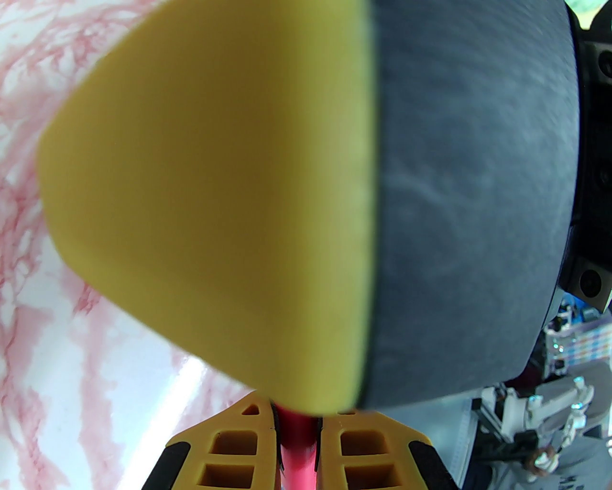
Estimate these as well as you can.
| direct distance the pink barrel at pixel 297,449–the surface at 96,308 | 7 in. |
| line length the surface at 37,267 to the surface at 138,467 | 6 in. |
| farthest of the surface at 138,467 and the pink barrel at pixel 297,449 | The surface at 138,467. |
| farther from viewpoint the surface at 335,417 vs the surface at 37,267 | The surface at 37,267. |
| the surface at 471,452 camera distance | 21 in. |
